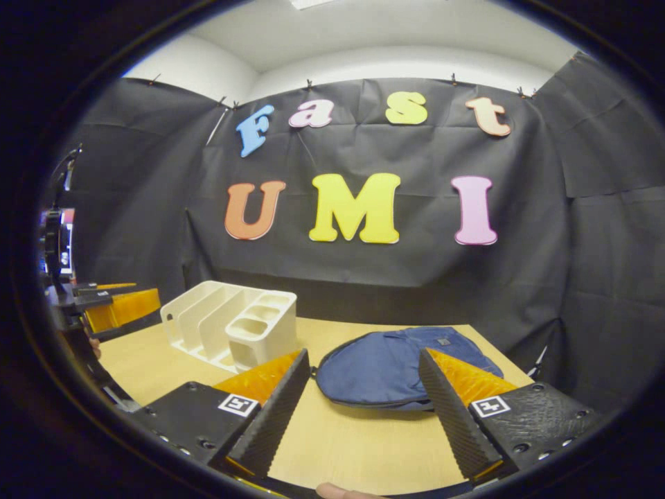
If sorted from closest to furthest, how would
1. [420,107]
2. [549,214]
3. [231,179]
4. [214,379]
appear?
[214,379], [549,214], [420,107], [231,179]

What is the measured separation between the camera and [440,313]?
0.78 meters

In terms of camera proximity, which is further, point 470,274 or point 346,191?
point 346,191

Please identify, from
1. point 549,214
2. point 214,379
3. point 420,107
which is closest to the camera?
point 214,379

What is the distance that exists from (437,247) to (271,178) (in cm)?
79.7

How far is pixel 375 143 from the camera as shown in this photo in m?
0.87

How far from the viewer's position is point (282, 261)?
0.94 metres

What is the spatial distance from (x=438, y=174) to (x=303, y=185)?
559 mm

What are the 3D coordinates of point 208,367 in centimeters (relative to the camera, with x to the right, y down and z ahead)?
(-34.8, 33.9, 46.2)

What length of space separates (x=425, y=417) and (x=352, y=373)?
19.2 cm

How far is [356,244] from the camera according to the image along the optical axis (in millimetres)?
858

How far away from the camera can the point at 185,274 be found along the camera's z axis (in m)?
1.12

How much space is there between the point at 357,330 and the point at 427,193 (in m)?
0.65

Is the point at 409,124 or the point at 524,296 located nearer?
the point at 524,296

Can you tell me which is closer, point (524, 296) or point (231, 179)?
point (524, 296)

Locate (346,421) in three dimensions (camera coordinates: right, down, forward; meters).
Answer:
(0.011, 0.356, 0.306)

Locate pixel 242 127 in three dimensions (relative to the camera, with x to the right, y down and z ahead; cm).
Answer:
(-54.7, -81.6, 107.8)

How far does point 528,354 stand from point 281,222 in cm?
127.8

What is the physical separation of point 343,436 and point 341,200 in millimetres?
855

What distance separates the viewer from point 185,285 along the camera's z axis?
1134mm

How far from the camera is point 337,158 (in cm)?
90.9

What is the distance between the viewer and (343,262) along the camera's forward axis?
86.4 cm

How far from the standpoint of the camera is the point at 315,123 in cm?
96.6
